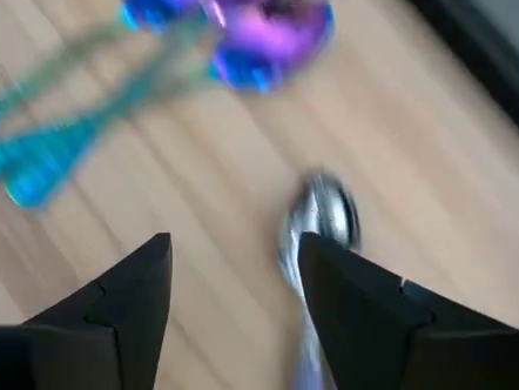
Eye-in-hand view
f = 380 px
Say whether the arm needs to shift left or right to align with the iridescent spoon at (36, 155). left
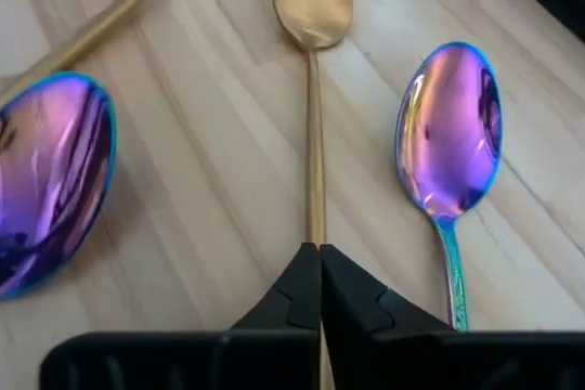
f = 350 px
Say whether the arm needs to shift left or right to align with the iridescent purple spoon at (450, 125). right
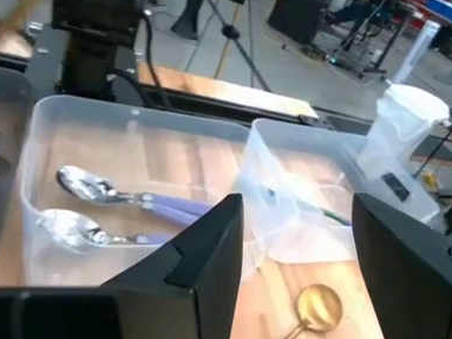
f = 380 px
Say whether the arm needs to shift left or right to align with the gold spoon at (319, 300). right
